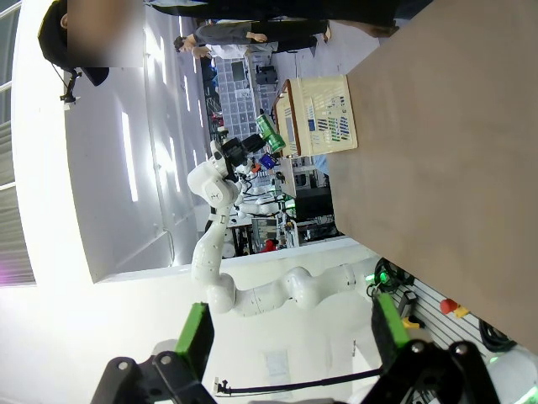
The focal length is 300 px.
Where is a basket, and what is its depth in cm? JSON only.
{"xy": [313, 107], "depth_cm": 90.7}
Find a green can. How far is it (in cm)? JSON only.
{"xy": [267, 132], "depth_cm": 100.2}
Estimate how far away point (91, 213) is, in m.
2.271
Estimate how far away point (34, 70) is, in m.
1.844
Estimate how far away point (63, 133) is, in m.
1.940
